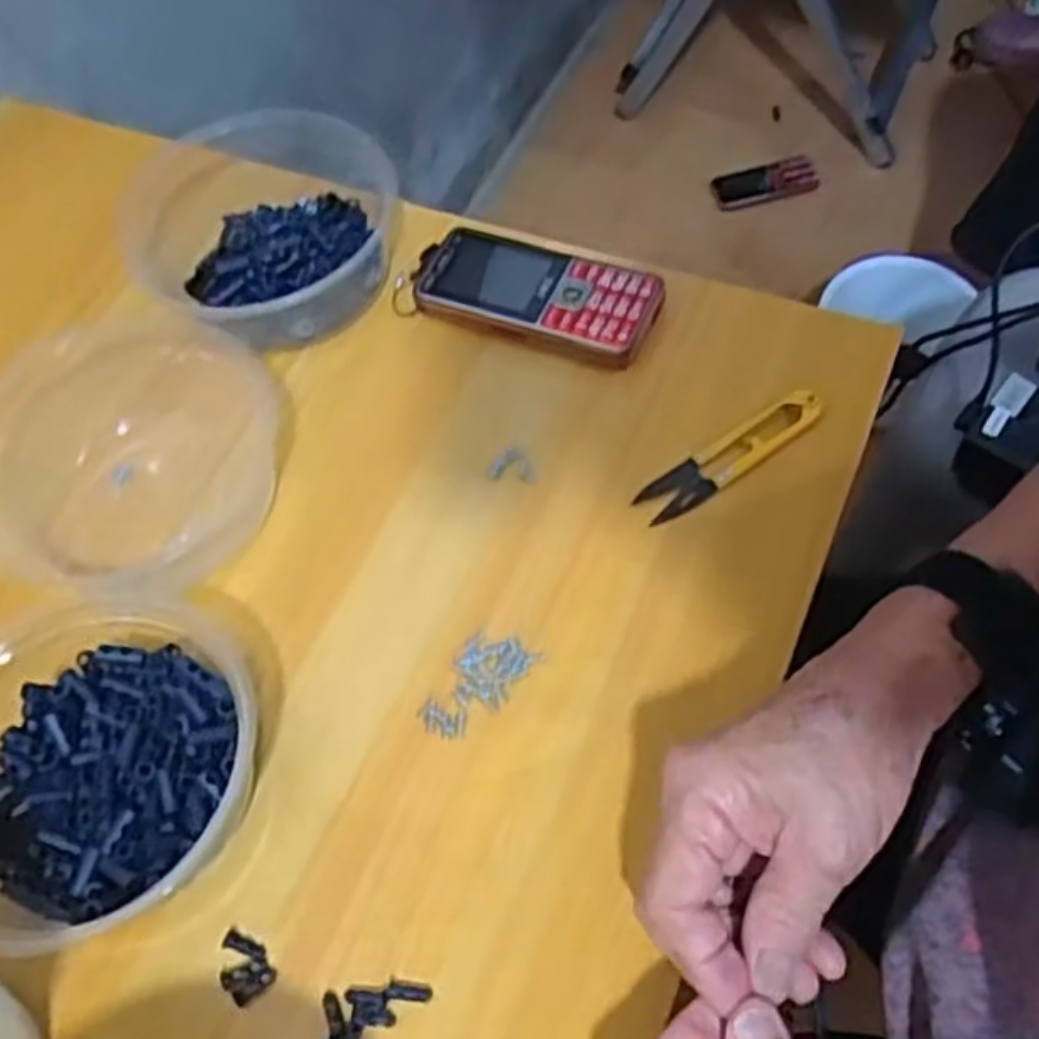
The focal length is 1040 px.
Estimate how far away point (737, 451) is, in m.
0.509
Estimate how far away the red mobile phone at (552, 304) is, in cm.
55.5
